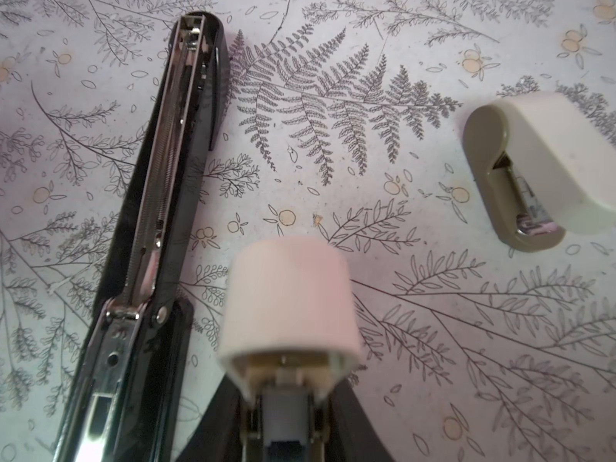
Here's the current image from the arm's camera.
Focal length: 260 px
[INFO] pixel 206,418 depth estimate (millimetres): 66
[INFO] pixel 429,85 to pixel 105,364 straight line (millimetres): 199
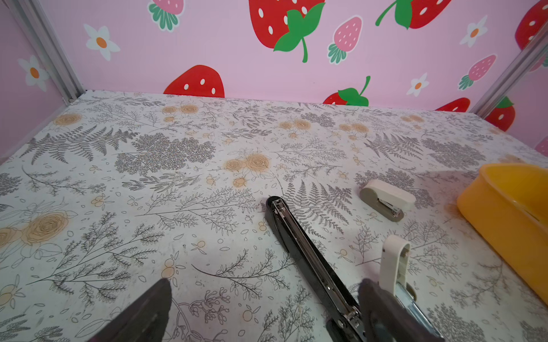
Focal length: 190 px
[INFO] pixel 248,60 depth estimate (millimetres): 478
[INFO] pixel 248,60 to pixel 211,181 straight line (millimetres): 337
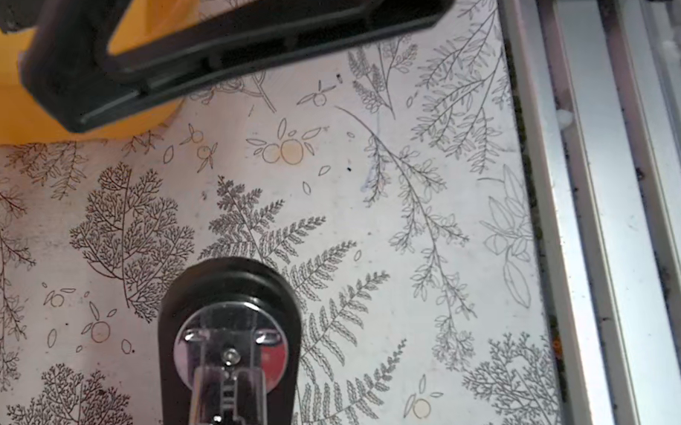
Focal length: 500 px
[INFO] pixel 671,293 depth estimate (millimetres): 259
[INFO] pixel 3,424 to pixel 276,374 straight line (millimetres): 160
